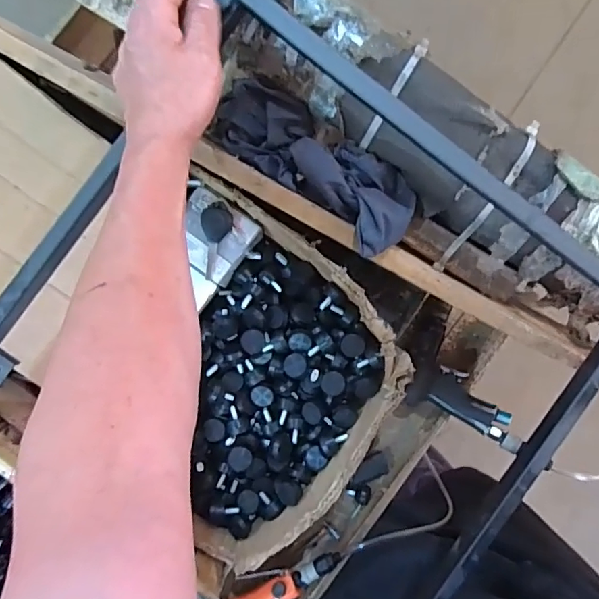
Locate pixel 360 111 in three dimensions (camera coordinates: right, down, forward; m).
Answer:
(0.060, -0.181, 0.505)

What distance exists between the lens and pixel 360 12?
50.7cm

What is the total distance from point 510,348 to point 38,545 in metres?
0.603

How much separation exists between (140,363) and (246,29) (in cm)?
36.0

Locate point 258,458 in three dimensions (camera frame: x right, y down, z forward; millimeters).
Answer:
(-49, 195, 618)

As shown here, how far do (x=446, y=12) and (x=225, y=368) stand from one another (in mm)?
1559

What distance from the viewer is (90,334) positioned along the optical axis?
1.051 ft

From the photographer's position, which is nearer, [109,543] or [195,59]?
[109,543]

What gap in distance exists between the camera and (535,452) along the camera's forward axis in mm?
475

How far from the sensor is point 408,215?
1.689ft

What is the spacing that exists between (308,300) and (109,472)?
1.180 feet

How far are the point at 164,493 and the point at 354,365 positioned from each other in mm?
346

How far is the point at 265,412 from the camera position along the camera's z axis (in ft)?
2.019

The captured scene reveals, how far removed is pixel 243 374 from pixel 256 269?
0.127 m

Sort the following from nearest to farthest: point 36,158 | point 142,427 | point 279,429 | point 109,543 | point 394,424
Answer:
point 109,543, point 142,427, point 36,158, point 279,429, point 394,424

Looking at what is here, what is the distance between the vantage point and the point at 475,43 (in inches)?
67.22

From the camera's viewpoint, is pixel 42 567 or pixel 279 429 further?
pixel 279 429

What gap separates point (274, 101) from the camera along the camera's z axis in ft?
1.704

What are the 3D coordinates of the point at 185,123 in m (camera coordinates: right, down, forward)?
(-0.086, -0.133, 0.401)

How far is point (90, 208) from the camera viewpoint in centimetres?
46.2

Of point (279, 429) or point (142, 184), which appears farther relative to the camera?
point (279, 429)

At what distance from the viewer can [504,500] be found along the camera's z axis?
1.530 ft

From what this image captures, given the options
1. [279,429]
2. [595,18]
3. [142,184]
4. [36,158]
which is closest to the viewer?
[142,184]
